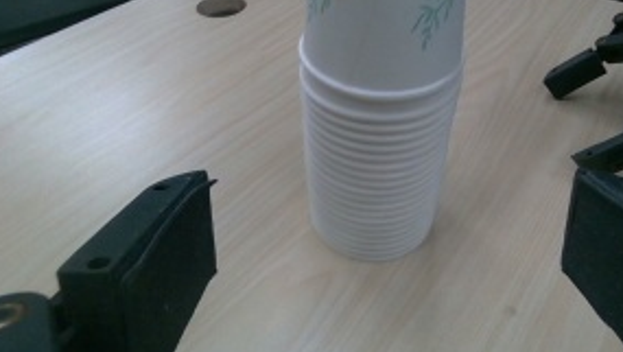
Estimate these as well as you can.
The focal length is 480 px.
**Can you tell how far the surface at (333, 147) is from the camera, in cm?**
That's 21.2 cm.

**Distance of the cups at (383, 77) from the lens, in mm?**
Estimated at 179 mm.

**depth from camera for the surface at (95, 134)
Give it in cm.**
The depth is 34.6 cm.

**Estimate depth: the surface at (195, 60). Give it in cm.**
I'd say 41.1 cm.

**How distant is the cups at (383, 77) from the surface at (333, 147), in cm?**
Estimated: 4.4 cm.

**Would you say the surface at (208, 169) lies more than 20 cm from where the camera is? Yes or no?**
yes

